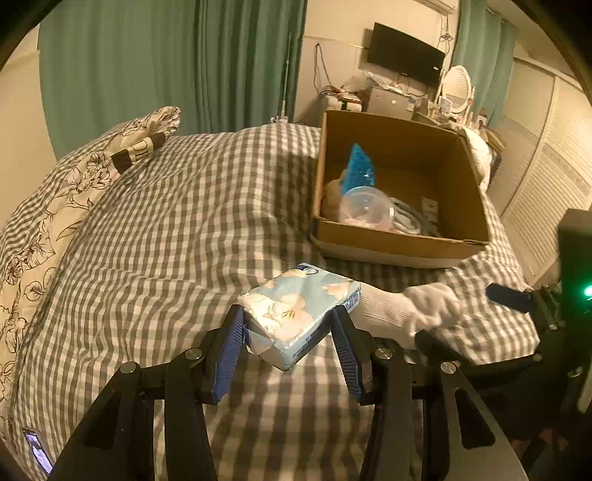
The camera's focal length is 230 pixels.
1. Find the real distance, not the image one, between point (329, 142) and point (456, 314). [metres] Round it.
~0.29 meters
2. Which is nearer to us in this shot, point (456, 314) or point (95, 266)?
point (456, 314)
3. Compare the depth of point (329, 142) and point (139, 121); which is closer to the camera?
point (329, 142)
4. how far away is point (201, 273) from the camera in this shot
[metres] Round it.
~0.26 meters
5. Tell me whether point (244, 446) is closer to the camera than point (237, 262). Reply YES or NO.
YES
